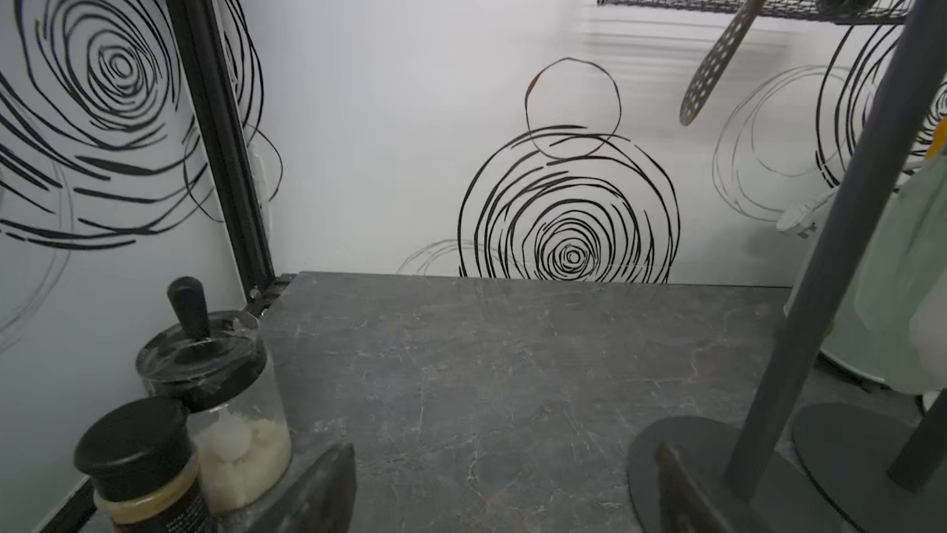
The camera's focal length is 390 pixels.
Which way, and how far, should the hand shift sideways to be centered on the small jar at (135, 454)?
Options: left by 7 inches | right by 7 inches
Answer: left by 7 inches
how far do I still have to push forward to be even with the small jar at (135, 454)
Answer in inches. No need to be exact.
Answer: 2 inches
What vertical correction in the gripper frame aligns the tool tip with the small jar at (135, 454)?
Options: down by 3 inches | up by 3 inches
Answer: down by 3 inches
